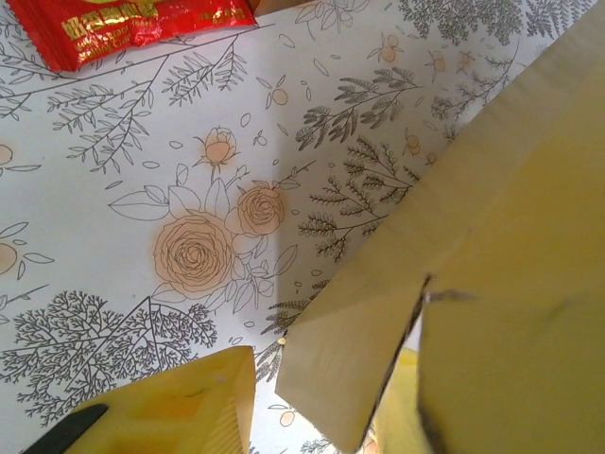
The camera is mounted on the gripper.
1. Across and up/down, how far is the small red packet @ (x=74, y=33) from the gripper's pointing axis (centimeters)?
left by 9.8 cm, up by 7.8 cm
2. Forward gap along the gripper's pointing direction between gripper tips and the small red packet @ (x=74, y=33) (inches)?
4.0 in
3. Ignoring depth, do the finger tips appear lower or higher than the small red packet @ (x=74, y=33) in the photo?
lower
